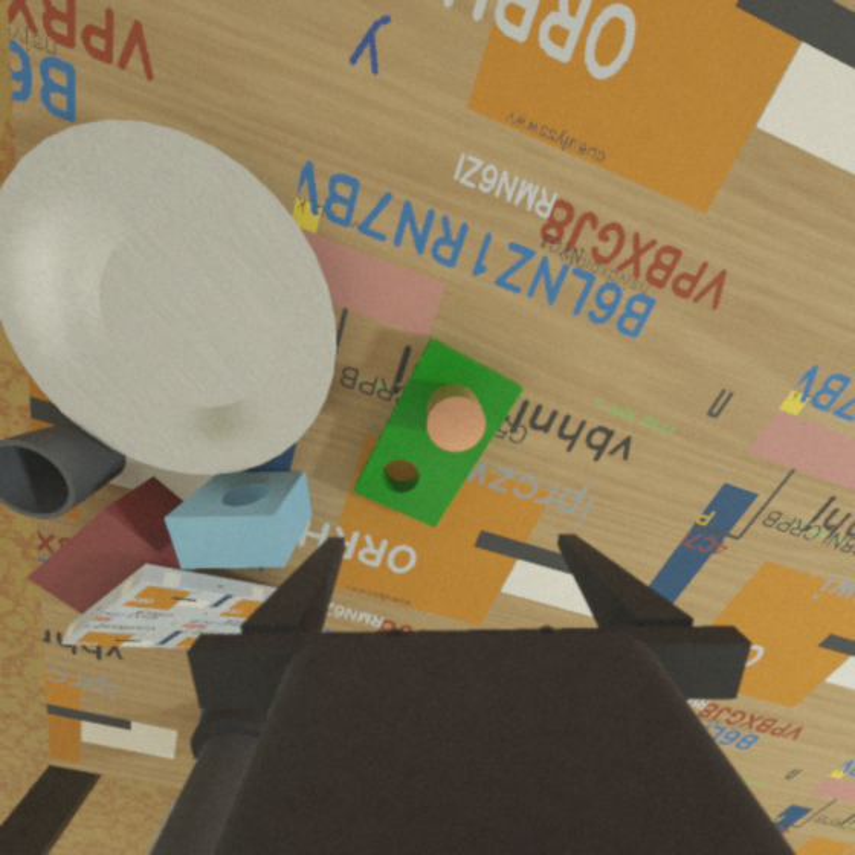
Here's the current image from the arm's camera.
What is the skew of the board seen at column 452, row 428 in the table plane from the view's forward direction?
27°

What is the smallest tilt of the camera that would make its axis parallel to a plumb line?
21°

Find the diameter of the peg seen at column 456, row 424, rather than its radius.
0.031 m

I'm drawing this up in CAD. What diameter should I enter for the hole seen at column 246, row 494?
0.026 m

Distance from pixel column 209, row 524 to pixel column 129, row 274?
0.147 m

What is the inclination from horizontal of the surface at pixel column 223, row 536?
0°

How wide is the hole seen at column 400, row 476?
0.024 m

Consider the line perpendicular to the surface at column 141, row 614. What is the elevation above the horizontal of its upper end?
61°

